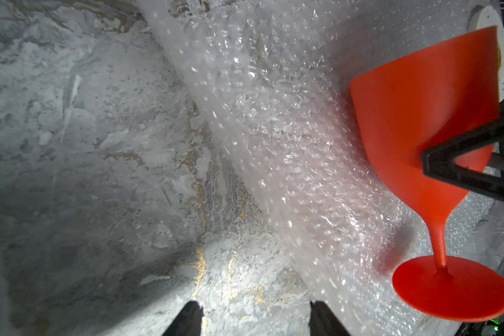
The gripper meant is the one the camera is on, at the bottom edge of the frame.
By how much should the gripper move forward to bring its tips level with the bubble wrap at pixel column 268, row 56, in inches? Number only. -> 4.4
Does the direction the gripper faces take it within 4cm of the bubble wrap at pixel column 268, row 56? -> no
